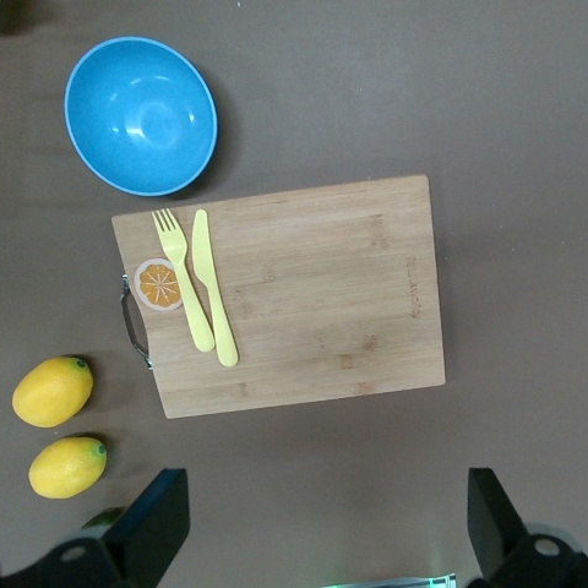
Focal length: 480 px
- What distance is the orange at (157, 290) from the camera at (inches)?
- 19.8 inches
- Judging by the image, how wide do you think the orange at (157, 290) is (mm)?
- 47 millimetres
